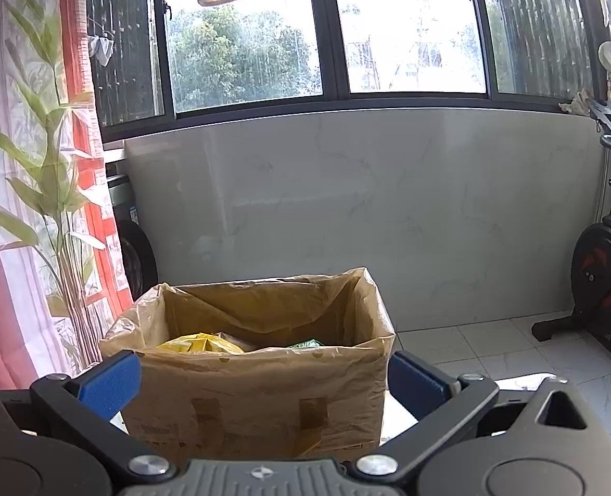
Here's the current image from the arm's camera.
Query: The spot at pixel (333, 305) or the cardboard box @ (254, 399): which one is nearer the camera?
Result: the cardboard box @ (254, 399)
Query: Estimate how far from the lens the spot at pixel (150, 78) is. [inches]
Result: 62 in
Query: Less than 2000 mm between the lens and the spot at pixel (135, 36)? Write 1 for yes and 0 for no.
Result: 1
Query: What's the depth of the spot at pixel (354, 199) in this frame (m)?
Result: 1.57 m
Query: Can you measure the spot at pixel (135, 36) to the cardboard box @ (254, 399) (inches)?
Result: 71 in
